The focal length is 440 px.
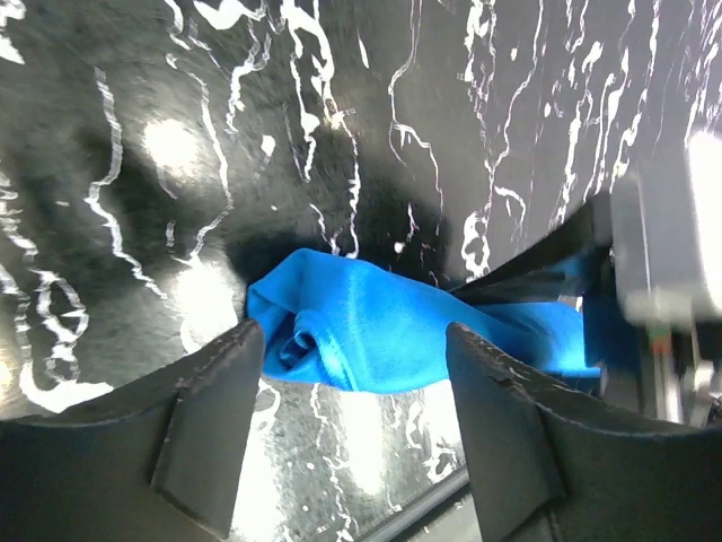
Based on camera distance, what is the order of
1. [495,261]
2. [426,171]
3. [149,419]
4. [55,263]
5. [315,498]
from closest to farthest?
[149,419] < [55,263] < [426,171] < [315,498] < [495,261]

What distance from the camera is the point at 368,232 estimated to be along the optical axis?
22.2 cm

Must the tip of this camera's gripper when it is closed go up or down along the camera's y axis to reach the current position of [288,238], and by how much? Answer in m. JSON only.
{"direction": "up", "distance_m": 0.036}

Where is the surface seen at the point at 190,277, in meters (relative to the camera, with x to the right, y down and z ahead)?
(-0.069, 0.001, 0.177)

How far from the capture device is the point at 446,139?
233 mm

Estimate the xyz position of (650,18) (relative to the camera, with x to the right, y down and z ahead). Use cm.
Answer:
(20.6, -18.3, 31.1)

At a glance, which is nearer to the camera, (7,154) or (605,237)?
(7,154)

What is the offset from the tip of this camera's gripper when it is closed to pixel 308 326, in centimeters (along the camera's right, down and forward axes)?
(-1.9, 0.1, 2.2)

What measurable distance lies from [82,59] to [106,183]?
0.039 meters

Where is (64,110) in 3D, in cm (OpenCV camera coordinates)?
(-9.4, -5.2, 13.8)

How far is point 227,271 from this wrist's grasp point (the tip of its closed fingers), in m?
0.069

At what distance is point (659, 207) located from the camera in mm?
108

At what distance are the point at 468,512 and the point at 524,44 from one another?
0.352 metres

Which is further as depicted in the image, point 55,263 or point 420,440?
point 420,440

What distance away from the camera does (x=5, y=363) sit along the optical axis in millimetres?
149

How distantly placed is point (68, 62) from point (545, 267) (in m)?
0.195

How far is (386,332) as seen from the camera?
0.190 metres

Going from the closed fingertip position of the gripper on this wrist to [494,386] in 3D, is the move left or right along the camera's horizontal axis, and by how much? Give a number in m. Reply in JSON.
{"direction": "right", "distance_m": 0.032}

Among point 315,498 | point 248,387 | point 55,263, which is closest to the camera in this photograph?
point 248,387

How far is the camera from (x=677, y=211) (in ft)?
0.342

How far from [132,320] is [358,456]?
16.3 centimetres

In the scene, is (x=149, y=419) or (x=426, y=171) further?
(x=426, y=171)

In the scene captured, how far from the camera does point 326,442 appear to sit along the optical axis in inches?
9.86

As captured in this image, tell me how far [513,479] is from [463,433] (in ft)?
0.132

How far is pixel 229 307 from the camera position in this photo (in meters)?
0.191

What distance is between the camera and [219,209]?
17.5cm

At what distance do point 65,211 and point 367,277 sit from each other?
0.112m
